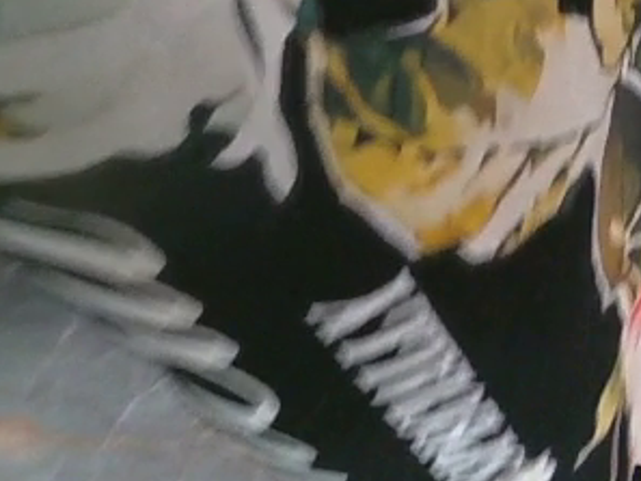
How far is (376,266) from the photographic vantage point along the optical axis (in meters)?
0.088

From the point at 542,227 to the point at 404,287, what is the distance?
20mm

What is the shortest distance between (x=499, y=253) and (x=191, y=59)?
44 millimetres

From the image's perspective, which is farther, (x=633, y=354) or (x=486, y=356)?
(x=633, y=354)

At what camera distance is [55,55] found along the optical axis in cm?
6.5

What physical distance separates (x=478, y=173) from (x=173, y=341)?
1.44 inches

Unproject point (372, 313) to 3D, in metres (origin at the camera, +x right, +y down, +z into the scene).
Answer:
(0.006, 0.008, 0.092)

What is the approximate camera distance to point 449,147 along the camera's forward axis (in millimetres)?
85

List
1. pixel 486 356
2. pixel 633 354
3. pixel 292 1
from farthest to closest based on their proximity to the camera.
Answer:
pixel 633 354 → pixel 486 356 → pixel 292 1

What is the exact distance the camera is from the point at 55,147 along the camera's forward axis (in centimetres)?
7.0

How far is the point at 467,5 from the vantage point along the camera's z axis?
0.264ft

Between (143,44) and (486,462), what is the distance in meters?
0.076

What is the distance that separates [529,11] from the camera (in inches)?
3.39

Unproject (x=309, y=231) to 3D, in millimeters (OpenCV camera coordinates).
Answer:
(-1, -1, 83)

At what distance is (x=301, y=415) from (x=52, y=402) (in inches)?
1.66

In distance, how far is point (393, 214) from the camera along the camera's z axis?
0.085 meters

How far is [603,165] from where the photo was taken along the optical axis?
0.341 ft

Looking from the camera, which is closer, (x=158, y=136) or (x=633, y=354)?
(x=158, y=136)

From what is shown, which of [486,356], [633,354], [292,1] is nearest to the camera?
[292,1]

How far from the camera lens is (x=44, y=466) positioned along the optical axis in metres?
0.129

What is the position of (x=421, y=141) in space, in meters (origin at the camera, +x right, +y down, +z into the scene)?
(0.010, -0.010, 0.083)
